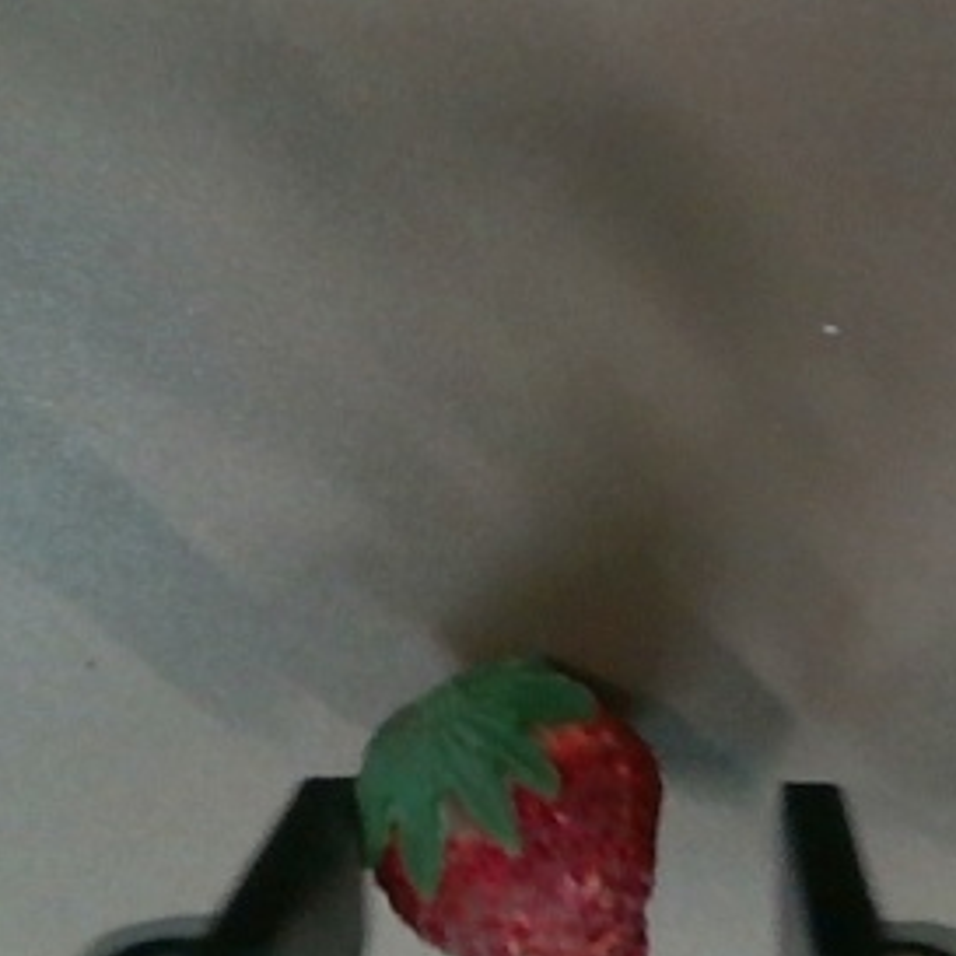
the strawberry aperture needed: 1.3 inches
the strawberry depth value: 5.3 inches
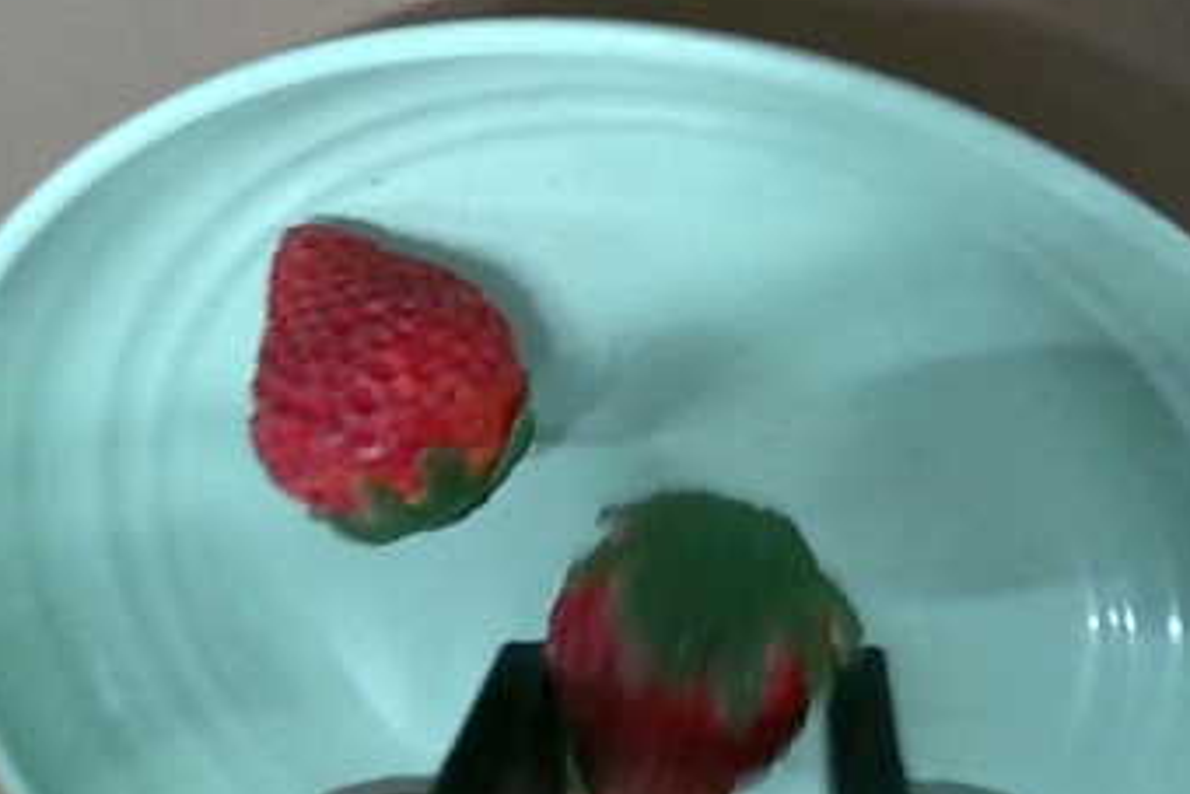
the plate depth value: 6.6 inches
